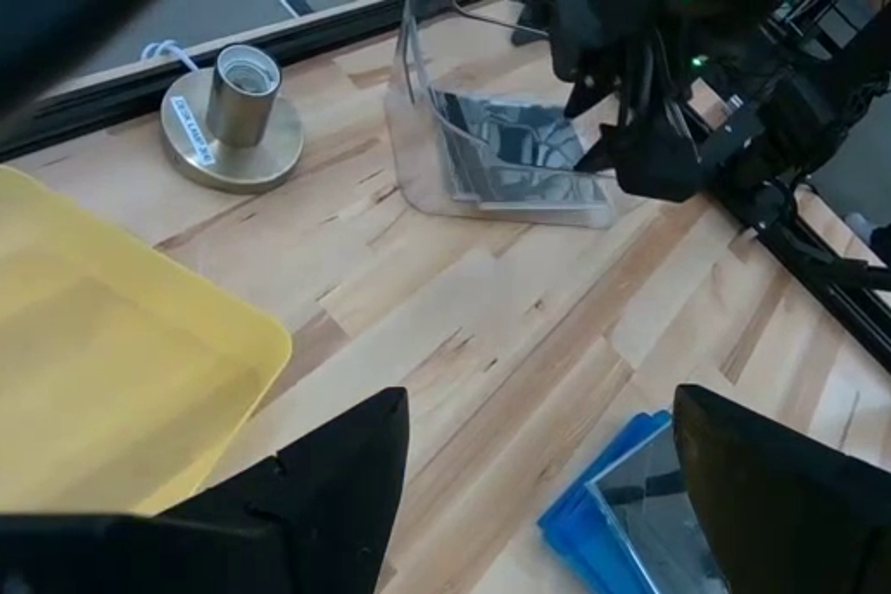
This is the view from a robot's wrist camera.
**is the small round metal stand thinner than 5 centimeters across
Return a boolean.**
False

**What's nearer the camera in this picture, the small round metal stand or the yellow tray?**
The yellow tray, by the look of it.

